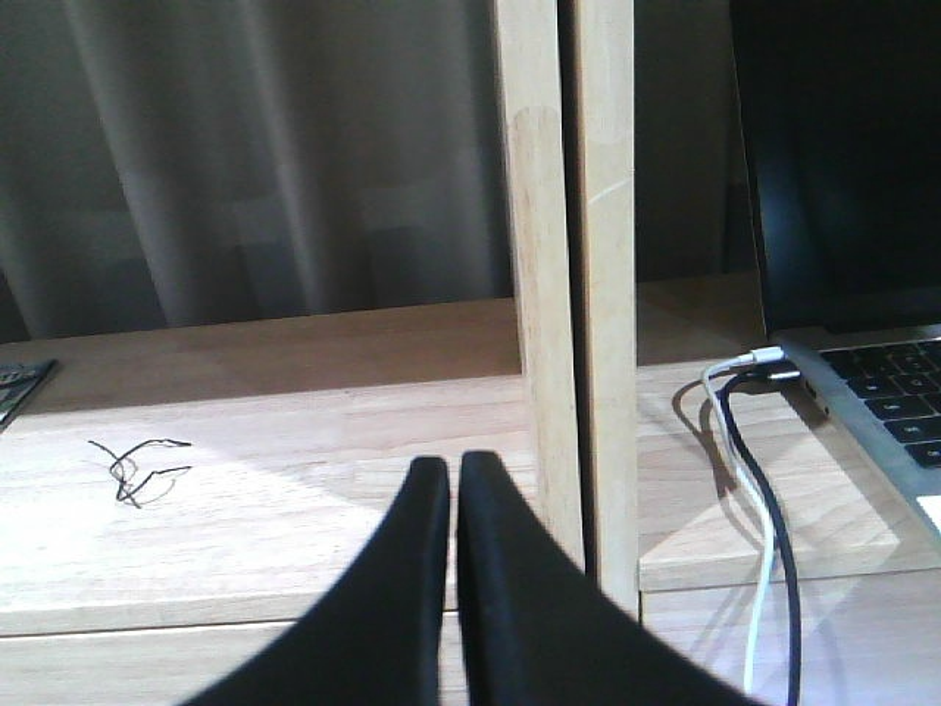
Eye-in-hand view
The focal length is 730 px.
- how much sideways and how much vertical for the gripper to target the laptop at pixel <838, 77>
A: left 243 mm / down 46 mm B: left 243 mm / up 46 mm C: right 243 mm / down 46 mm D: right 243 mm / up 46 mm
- D
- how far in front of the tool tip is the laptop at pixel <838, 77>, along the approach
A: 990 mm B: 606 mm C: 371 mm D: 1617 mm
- C
